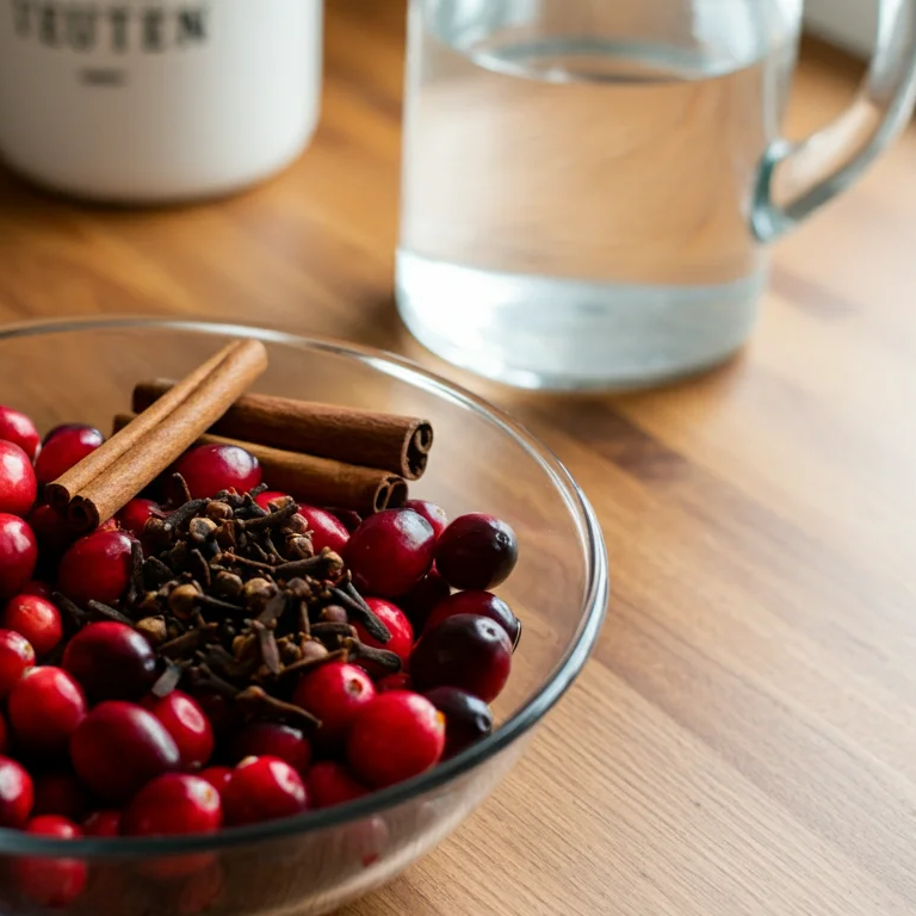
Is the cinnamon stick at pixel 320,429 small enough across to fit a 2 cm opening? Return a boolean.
true

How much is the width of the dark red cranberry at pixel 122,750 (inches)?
0.7 in

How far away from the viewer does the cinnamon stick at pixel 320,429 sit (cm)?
52.1 cm

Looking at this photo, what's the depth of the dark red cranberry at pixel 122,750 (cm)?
42.5 cm

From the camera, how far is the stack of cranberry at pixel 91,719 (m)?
0.430 m

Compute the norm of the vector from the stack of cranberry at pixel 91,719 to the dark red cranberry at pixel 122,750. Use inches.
0.3 in

